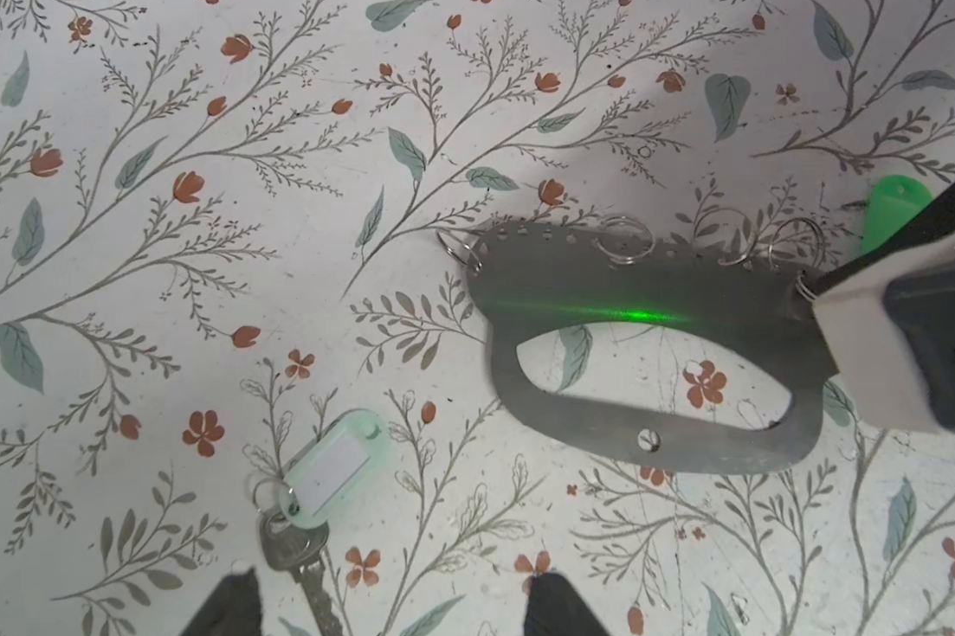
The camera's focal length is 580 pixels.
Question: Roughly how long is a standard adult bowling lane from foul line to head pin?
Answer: About 18 metres (60 feet)

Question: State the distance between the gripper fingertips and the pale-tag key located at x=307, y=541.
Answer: 13.4 cm

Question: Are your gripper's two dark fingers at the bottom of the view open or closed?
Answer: Open

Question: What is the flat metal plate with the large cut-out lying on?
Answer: A floral-patterned surface

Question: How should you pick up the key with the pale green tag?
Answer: Grip the tag by its long sides

